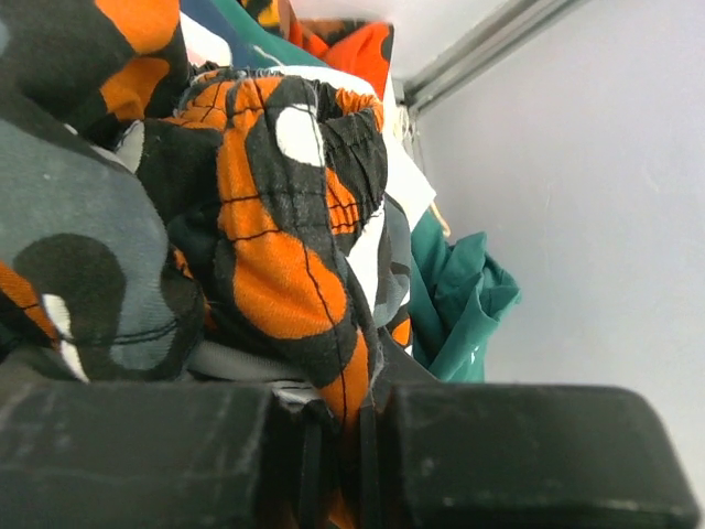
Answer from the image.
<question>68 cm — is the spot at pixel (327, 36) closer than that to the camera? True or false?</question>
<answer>true</answer>
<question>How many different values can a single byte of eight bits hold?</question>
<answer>256 values</answer>
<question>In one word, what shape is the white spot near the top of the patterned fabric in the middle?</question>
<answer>Oval</answer>
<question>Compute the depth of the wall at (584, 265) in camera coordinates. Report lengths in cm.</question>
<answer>I'd estimate 37.5 cm.</answer>
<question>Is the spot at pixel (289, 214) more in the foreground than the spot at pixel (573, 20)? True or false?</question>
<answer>true</answer>
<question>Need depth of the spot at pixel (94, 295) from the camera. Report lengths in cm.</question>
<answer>6.9 cm, roughly.</answer>
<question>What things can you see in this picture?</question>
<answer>Patterned fabric, teal cloth, gripper fingers, pale wall</answer>
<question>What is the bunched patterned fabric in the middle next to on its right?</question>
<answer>It is next to a crumpled teal cloth.</answer>
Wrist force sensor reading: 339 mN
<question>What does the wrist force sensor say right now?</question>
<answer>The wrist force sensor reads 339 mN.</answer>
